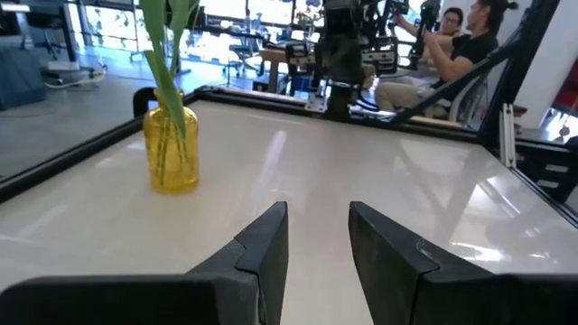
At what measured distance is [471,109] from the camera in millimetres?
2315

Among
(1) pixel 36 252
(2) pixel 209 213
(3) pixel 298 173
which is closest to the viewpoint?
(1) pixel 36 252

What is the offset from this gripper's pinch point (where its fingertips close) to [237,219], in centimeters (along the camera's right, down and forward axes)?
(-7.4, 4.6, 24.0)

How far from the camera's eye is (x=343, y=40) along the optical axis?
454 mm

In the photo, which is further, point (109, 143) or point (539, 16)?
point (539, 16)

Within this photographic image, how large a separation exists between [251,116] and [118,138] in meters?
0.291

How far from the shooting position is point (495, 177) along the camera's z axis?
55.8cm

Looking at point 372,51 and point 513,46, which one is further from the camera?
point 513,46

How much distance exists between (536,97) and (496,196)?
449.5cm

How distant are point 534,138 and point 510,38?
287mm

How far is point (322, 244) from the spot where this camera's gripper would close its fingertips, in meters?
0.232

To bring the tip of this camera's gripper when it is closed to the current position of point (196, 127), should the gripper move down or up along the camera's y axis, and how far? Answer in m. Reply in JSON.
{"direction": "up", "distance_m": 0.066}

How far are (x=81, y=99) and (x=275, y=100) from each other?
2985 mm

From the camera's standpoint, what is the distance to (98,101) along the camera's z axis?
2.906 metres

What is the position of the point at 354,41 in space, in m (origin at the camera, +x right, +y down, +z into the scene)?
(0.094, -0.185, 0.434)

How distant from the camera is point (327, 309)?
0.256 m

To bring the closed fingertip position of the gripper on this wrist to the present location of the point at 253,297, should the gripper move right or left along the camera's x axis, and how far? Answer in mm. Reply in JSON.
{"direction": "left", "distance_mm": 17}

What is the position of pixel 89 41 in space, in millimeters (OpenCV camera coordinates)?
(-2812, -1719, 4026)

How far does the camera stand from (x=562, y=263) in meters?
0.353

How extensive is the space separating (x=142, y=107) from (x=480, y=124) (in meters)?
0.808

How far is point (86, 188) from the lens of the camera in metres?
0.362

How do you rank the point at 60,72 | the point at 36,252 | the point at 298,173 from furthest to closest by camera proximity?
the point at 60,72
the point at 298,173
the point at 36,252

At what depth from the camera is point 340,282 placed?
11.20 inches

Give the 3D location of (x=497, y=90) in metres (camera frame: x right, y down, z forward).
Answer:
(0.469, -0.171, 0.661)

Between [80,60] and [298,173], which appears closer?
[298,173]

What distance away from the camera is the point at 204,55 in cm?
421.3

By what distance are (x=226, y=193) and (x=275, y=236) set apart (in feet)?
1.083
